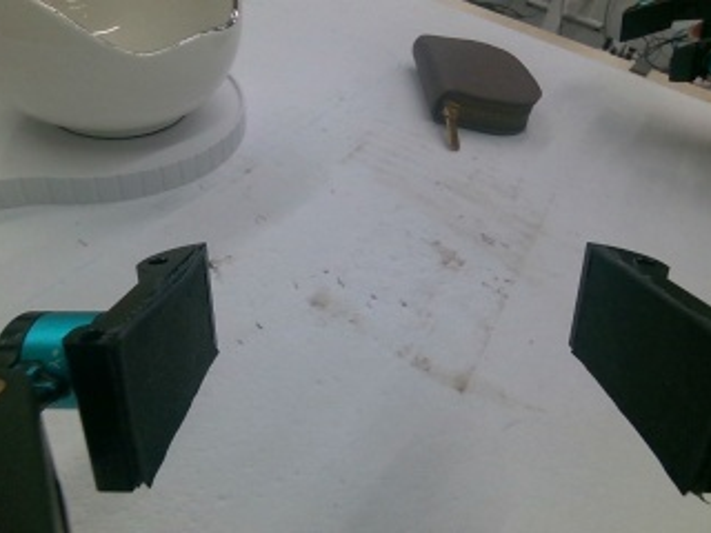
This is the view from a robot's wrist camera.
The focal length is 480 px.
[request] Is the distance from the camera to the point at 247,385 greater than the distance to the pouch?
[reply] no
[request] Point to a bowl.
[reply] 92,56
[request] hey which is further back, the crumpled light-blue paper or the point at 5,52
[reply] can't see any crumpled light-blue paper
